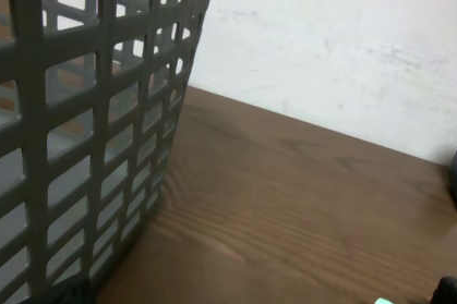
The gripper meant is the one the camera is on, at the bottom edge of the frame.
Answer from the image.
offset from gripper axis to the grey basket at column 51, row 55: 63 mm left, 57 mm up.
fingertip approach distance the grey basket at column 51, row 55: 40 mm.
